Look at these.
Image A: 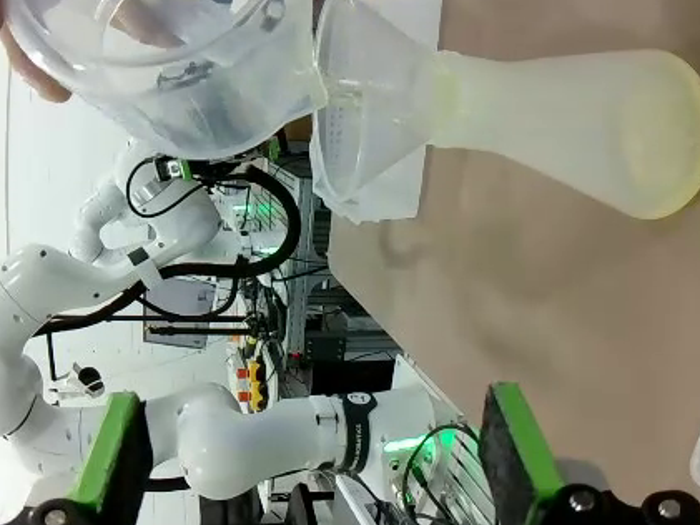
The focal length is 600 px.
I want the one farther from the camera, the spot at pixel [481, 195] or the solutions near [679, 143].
spot at pixel [481, 195]
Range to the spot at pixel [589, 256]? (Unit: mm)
417
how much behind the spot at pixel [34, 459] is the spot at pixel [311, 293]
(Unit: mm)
1230
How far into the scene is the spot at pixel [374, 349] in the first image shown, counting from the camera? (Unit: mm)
2246
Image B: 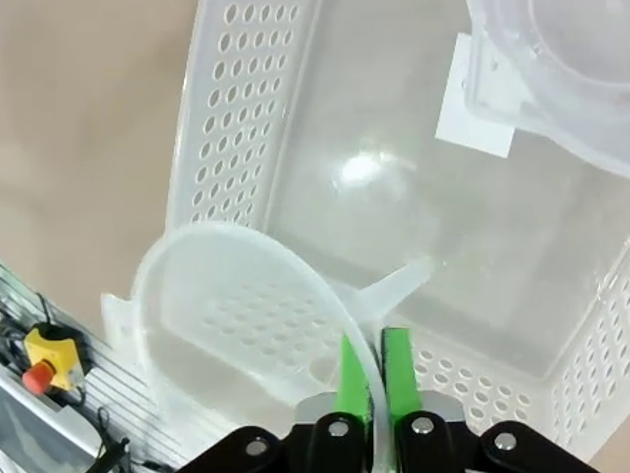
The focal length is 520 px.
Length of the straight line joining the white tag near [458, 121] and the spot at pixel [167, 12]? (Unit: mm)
178
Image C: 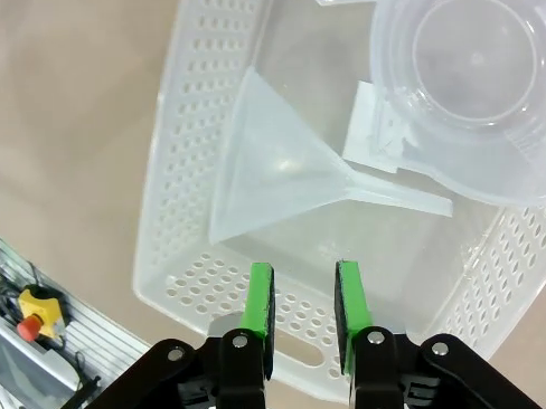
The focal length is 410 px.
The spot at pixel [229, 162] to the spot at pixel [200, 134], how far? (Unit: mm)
49
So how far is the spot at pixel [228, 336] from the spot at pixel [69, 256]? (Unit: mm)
360
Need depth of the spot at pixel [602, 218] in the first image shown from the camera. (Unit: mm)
403
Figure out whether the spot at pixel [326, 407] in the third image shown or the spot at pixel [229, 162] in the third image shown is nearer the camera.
spot at pixel [229, 162] in the third image shown
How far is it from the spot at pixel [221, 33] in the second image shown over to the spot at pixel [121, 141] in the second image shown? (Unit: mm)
165
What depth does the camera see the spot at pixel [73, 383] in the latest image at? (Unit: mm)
699
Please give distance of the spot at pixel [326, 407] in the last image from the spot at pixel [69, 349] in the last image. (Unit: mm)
626
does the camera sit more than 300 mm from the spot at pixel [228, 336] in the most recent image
No.
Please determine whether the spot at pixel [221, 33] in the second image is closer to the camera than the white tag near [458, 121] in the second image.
Yes.
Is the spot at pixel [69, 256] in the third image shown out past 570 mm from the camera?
No.
